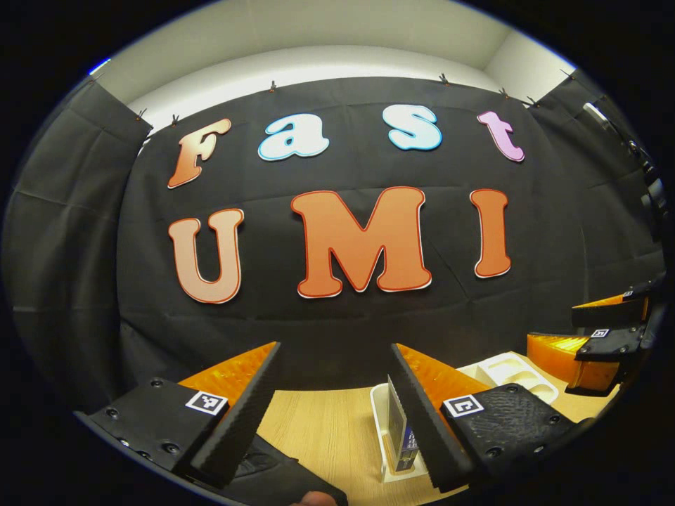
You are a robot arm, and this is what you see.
point x=253, y=131 range from camera	636 millimeters
point x=336, y=374 range from camera	624 millimeters
point x=463, y=179 range from camera	575 millimeters
point x=434, y=280 range from camera	596 millimeters
point x=313, y=419 range from camera	458 millimeters
